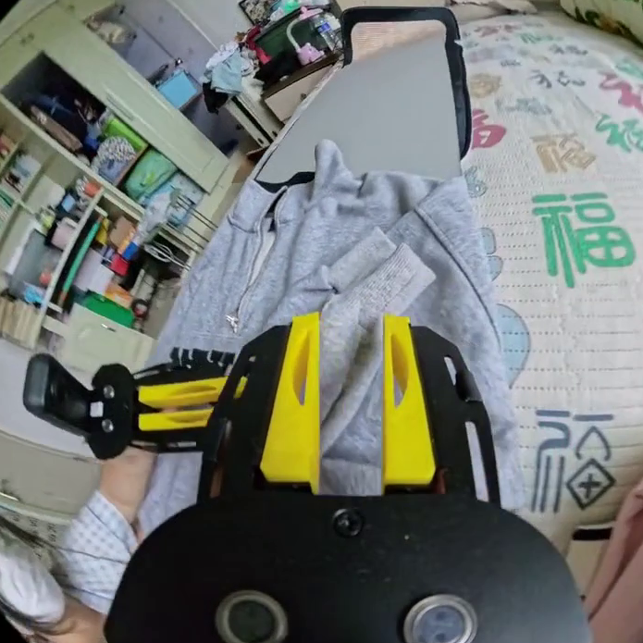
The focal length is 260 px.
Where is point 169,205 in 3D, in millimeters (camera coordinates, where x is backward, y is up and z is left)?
(-1173, 593, 802)

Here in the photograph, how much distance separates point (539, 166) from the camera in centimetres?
20.7

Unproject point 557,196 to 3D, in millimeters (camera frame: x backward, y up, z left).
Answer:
(-185, 135, -245)

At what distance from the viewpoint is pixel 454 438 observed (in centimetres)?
6.2

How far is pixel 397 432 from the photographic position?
0.07 metres

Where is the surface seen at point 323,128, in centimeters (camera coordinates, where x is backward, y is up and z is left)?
(-53.5, 46.7, 0.7)

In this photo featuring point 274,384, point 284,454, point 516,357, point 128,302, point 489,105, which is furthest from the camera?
point 128,302

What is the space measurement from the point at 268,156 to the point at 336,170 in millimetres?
446

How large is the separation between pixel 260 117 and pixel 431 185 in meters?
1.91

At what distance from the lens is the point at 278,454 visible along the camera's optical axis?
65 millimetres

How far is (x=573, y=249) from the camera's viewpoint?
0.534 feet

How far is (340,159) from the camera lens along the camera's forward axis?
1.119 ft

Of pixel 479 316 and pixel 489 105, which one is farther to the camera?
pixel 489 105

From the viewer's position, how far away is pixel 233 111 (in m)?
1.52

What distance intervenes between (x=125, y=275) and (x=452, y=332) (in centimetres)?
257.7

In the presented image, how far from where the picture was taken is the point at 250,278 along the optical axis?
385mm

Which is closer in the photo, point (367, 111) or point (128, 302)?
point (367, 111)

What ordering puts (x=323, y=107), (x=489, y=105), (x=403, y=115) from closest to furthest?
(x=489, y=105) < (x=403, y=115) < (x=323, y=107)

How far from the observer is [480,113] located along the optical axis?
29.4 cm

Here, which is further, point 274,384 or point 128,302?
point 128,302

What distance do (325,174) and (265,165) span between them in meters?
0.40

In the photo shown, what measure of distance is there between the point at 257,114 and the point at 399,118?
168.8 cm

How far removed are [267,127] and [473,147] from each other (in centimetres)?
187.9
